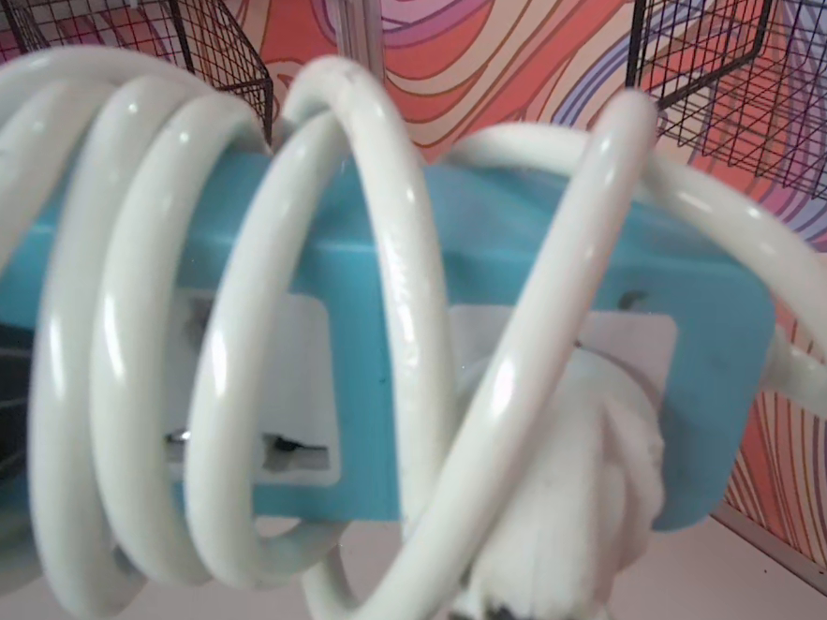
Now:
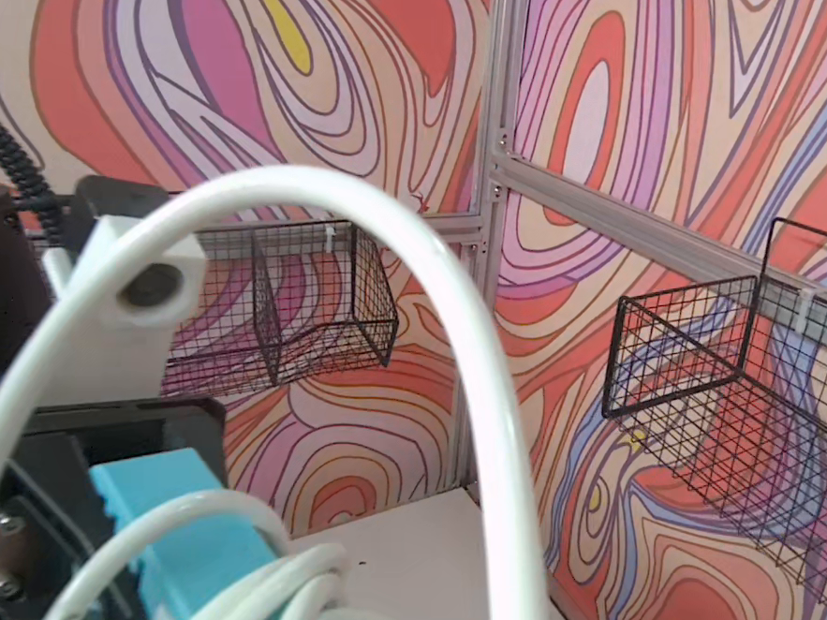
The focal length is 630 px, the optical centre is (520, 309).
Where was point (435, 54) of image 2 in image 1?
out of view
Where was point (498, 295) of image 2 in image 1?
[384, 46]
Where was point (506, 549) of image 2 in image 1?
moved
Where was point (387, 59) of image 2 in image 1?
out of view
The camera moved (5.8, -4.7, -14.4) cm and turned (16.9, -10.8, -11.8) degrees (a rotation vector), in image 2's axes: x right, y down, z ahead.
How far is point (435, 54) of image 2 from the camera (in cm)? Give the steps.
Match in image 1: out of view, so can't triangulate
Depth by eye ≈ 75.4 cm
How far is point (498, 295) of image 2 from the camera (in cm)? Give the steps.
Match in image 1: (384, 46)
Lens distortion: small, but non-square pixels can throw off triangulation
Depth by eye ≈ 89.0 cm
